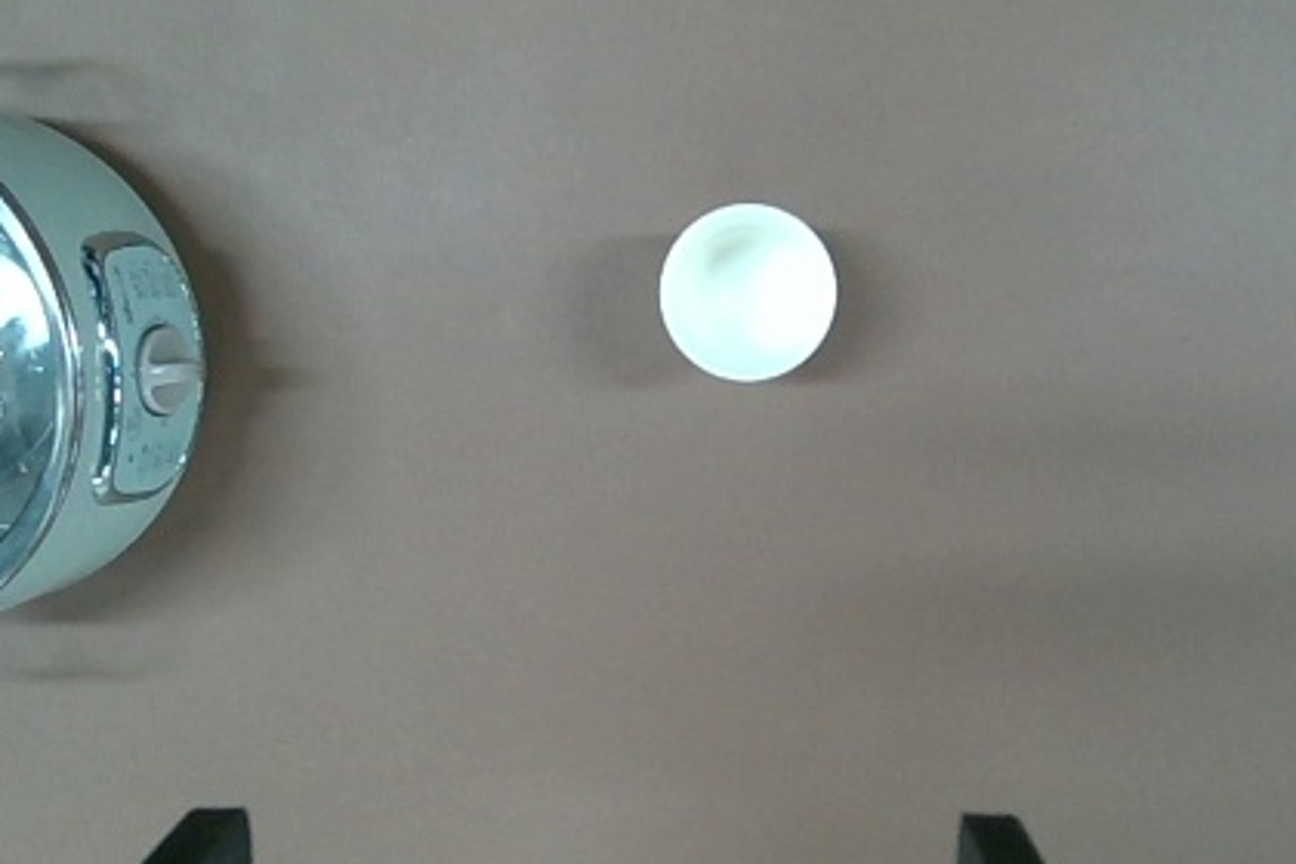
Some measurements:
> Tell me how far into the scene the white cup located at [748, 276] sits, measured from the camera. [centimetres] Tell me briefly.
The range from the camera to the white cup located at [748, 276] is 52.5 centimetres.
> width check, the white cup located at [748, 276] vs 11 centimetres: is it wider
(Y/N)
N
